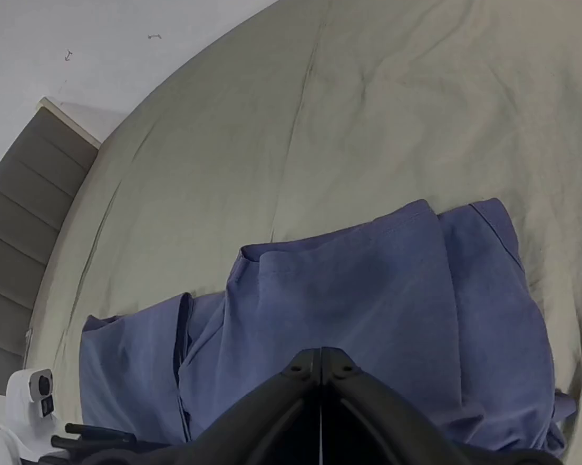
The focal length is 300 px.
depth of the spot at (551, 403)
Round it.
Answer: It's roughly 0.09 m from the lens.
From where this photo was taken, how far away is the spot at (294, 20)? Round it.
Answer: Roughly 0.56 m.
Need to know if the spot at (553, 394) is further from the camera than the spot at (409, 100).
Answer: no
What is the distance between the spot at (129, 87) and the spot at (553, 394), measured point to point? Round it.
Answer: They're about 1.41 m apart.
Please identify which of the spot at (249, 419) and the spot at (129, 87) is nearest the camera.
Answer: The spot at (249, 419), by the look of it.
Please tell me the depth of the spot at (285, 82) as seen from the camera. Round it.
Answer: Its depth is about 0.41 m.
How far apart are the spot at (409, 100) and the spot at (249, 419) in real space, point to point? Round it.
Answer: Just about 0.29 m.
